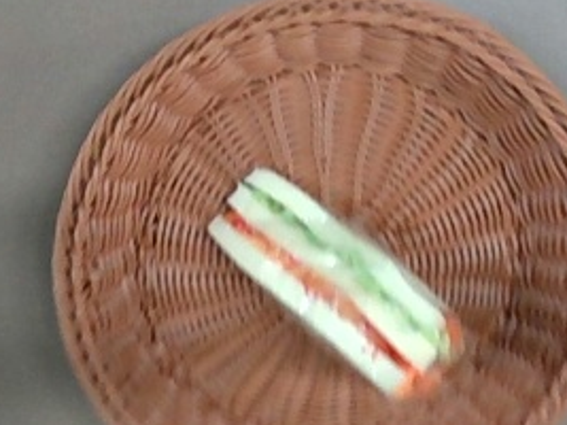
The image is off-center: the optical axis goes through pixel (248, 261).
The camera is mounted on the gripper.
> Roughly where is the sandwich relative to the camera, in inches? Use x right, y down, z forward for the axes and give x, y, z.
(1.6, 0.4, 15.3)
